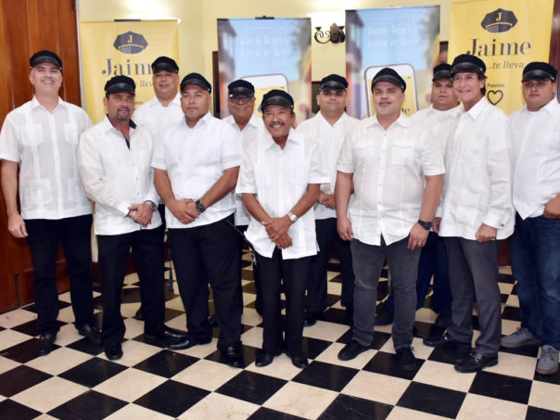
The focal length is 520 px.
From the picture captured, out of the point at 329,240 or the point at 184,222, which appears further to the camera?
the point at 329,240

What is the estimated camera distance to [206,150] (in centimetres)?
304

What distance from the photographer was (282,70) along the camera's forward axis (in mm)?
4779

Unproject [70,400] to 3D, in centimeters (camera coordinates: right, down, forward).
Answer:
(-110, 99, 272)

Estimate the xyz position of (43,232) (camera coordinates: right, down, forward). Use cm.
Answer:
(-152, 14, 332)

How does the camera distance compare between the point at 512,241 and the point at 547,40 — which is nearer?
the point at 512,241

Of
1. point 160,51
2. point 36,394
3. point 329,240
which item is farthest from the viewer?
point 160,51

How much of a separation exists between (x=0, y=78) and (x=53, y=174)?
117cm

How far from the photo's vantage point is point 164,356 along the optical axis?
3.22 metres

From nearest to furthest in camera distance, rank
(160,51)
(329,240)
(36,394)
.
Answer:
1. (36,394)
2. (329,240)
3. (160,51)

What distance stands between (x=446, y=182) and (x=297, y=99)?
2.23 m

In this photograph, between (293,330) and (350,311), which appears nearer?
(293,330)

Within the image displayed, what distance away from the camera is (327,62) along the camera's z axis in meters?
5.81

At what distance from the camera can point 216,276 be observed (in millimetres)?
3156

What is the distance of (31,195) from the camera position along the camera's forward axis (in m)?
3.27

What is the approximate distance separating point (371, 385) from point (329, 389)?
0.77 ft

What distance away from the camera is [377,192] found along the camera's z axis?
2.89 m

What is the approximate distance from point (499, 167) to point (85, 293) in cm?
276

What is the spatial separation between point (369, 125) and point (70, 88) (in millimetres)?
2851

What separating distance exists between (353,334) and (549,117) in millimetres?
1707

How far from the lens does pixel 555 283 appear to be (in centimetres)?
293

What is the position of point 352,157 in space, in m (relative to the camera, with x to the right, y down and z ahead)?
(0.43, -0.31, 3.00)

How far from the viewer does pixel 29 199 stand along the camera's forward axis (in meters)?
3.28
